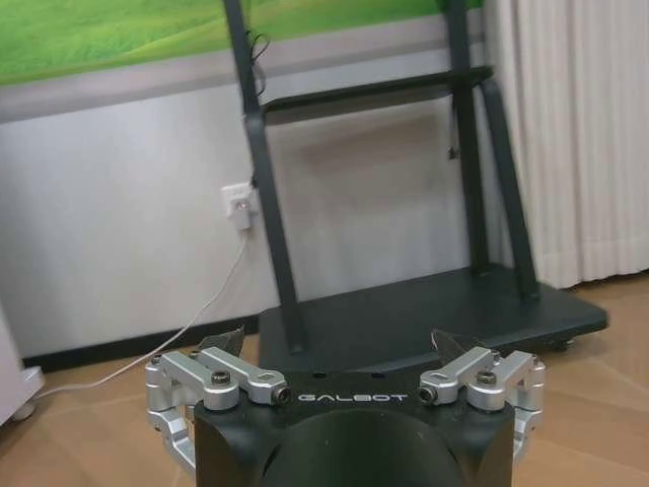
<question>Say the depth of pixel 166,85. Give it in cm.</question>
<answer>102.0</answer>
<question>Say the depth of pixel 109,314. Give it in cm.</question>
<answer>113.0</answer>
<question>Say the depth of pixel 304,295. Give it in cm.</question>
<answer>115.0</answer>
<question>Say the depth of pixel 430,93. Give it in cm.</question>
<answer>91.3</answer>
